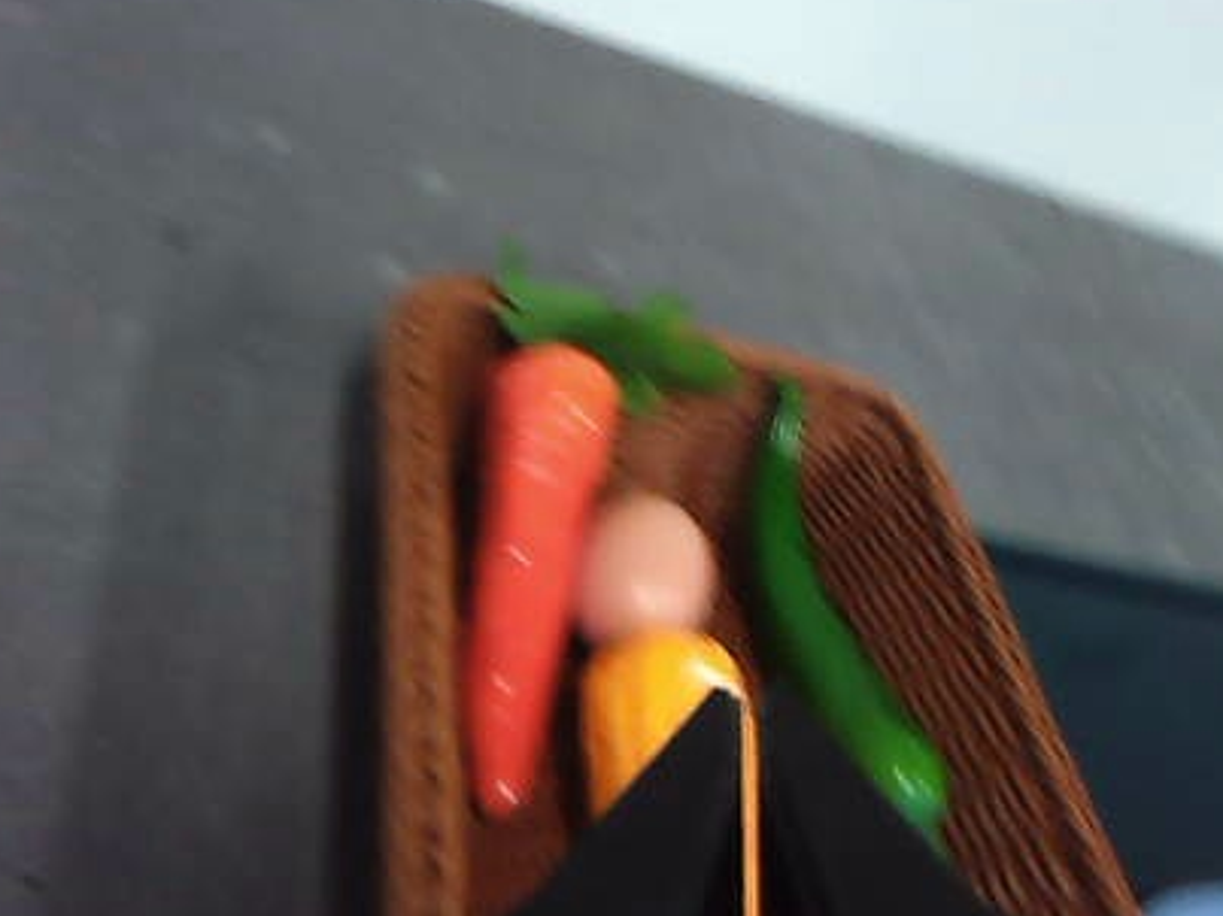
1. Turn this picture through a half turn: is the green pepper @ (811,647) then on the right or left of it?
Left
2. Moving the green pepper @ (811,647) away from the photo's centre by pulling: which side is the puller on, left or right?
Right
